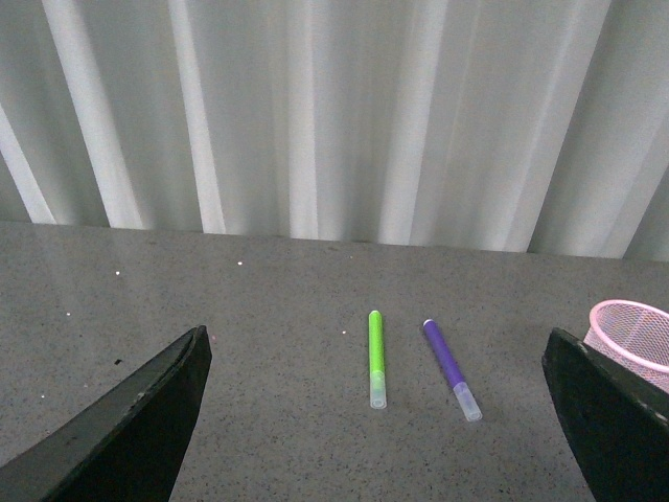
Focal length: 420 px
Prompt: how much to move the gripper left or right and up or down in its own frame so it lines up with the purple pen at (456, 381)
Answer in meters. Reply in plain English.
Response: The alignment correction needed for the purple pen at (456, 381) in gripper coordinates is 0.116 meters to the right and 0.253 meters down.

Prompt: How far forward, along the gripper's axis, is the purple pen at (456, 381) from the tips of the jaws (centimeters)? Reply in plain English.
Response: Depth-wise, along the approach, the purple pen at (456, 381) lies in front of the fingers by 22.7 centimeters.

